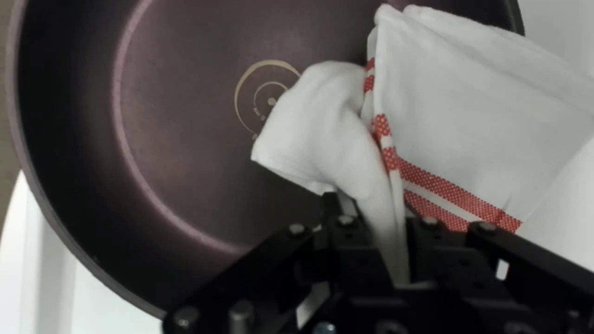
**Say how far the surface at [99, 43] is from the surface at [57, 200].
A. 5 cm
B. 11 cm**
B.

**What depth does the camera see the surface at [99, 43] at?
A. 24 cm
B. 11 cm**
A.

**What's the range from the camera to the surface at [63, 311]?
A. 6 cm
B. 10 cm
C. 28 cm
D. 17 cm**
C.

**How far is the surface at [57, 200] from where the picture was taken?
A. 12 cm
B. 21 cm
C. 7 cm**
B.

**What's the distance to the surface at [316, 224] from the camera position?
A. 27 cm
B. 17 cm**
A.

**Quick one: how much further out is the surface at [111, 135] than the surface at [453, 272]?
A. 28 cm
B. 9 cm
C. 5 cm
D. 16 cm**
D.

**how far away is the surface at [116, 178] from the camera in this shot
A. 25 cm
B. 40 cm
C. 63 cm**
A.

